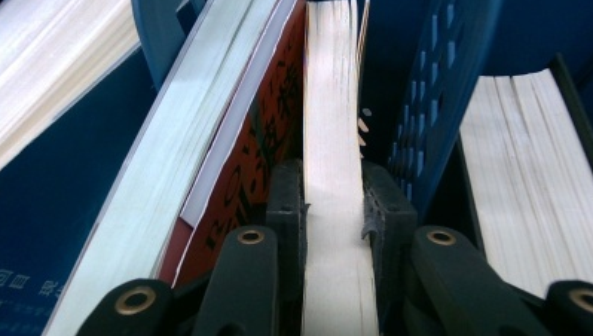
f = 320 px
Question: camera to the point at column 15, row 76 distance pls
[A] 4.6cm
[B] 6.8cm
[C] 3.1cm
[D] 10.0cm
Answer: [D]

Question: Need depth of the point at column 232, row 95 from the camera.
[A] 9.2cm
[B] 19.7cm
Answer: [A]

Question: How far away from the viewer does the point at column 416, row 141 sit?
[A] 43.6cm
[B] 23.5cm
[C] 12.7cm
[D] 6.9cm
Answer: [C]

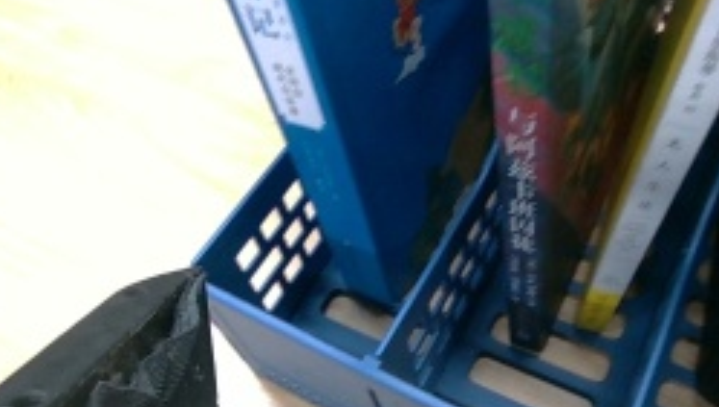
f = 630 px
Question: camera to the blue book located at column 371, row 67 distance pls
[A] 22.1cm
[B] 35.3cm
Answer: [A]

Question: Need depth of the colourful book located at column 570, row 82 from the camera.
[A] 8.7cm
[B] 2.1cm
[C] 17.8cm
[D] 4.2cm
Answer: [C]

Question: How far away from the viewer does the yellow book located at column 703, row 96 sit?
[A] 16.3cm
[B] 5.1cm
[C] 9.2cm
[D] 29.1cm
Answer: [A]

